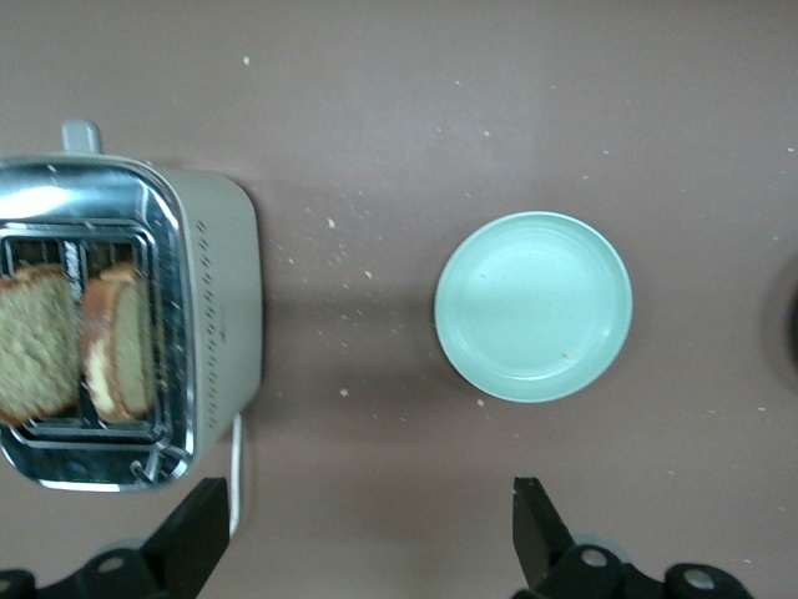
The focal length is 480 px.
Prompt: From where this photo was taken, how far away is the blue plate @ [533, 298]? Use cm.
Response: 50.9 centimeters

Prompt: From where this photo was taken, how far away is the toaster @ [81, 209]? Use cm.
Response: 32.3 centimeters

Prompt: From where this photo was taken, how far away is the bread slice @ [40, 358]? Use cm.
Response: 33.8 centimeters

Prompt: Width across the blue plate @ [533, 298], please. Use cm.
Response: 20.0 centimeters

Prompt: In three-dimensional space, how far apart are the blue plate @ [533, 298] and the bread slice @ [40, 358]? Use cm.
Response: 43.1 centimeters

